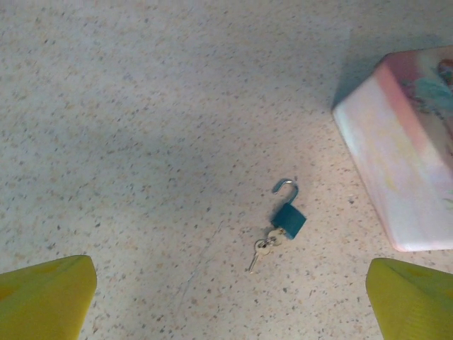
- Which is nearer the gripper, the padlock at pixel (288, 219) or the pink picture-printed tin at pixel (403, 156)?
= padlock
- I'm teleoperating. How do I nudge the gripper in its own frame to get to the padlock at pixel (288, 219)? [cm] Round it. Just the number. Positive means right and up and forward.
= [5, -8, 14]
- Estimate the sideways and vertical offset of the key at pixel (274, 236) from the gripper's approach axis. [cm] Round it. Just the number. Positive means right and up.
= [4, -10]
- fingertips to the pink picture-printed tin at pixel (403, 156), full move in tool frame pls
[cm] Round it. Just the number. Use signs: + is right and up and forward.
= [15, -3, 16]
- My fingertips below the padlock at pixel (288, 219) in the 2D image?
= yes
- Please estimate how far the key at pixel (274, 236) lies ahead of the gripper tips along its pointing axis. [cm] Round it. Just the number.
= 13
